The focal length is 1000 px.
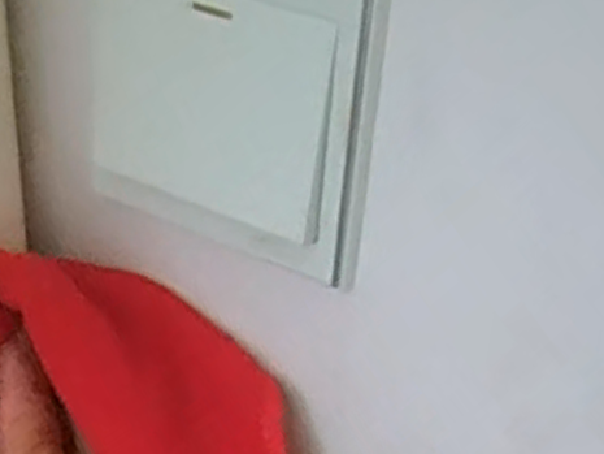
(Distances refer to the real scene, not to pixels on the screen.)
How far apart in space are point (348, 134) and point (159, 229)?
75 mm

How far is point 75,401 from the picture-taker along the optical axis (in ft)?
0.93

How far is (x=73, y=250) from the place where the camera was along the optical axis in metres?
0.31

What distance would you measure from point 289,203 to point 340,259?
2.1 centimetres

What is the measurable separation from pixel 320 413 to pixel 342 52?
0.373 ft

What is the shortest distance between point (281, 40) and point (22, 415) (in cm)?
13.2

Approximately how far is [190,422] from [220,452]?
0.040 ft

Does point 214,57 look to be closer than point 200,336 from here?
Yes

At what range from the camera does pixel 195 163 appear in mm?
261

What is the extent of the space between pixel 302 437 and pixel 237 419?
2.6 cm

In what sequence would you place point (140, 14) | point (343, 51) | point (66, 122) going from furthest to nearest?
1. point (66, 122)
2. point (140, 14)
3. point (343, 51)

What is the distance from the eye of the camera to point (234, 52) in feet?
0.81

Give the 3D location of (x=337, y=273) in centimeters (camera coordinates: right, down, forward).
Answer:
(0.9, 1.2, 26.0)

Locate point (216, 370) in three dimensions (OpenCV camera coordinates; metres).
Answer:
(-0.025, 0.041, 0.289)

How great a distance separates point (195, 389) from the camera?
287 millimetres

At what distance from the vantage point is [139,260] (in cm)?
30.4

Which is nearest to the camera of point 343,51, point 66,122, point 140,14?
point 343,51

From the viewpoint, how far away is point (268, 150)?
0.25 metres

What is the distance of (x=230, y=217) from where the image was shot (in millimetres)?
261

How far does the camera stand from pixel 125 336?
0.29m

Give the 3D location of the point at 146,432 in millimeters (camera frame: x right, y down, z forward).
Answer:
(-44, 58, 283)

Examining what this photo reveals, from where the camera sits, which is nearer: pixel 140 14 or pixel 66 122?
pixel 140 14

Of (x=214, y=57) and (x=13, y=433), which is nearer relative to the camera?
(x=214, y=57)
